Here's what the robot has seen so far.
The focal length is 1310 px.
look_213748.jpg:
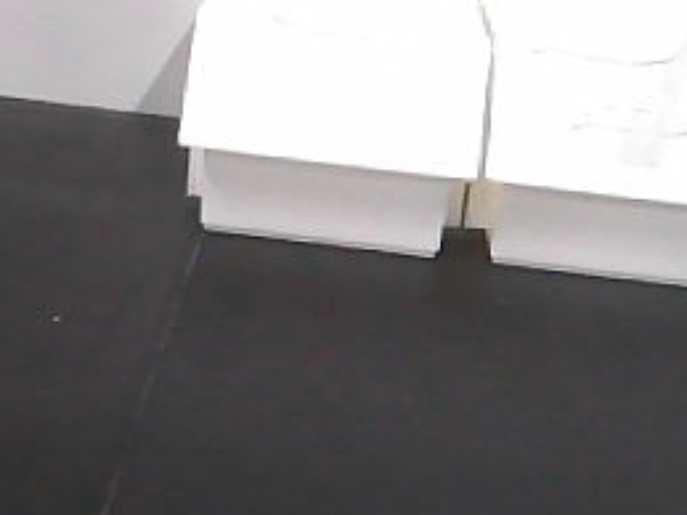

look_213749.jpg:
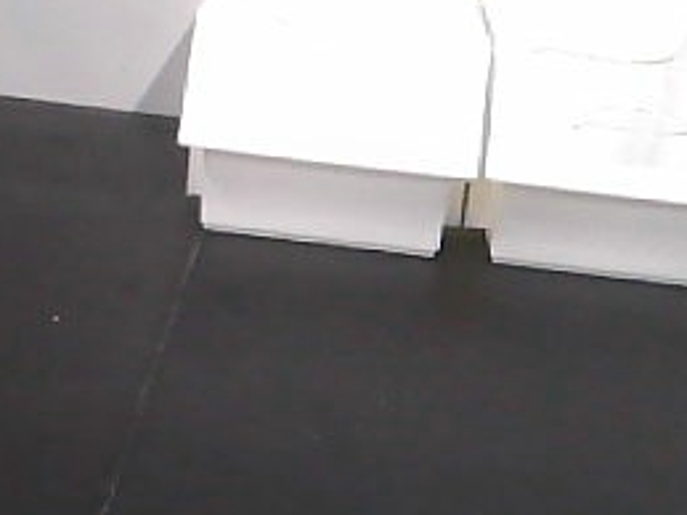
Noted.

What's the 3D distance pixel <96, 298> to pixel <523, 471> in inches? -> 9
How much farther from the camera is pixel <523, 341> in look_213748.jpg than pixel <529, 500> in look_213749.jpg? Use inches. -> 5
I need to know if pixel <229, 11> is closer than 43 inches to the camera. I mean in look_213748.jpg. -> yes
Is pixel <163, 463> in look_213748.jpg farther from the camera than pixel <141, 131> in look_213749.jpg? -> no
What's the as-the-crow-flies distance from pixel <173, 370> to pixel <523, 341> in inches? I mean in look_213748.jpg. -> 7
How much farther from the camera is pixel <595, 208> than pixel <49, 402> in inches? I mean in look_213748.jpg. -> 7
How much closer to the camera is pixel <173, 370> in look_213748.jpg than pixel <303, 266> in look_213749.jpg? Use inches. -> 5
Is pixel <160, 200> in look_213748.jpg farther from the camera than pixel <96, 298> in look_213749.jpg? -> yes
